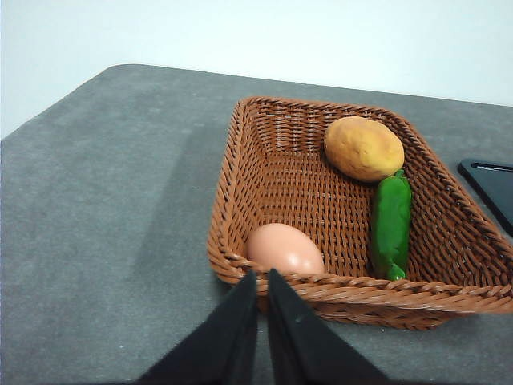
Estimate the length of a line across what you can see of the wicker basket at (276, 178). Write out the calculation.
Real size ≈ 19.4 cm
Edge pixels: (216, 198), (497, 229)
Size in the image = √((497 − 216)² + (229 − 198)²) = 283 px
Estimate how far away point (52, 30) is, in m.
0.673
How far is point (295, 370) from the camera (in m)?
0.075
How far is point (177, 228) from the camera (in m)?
0.319
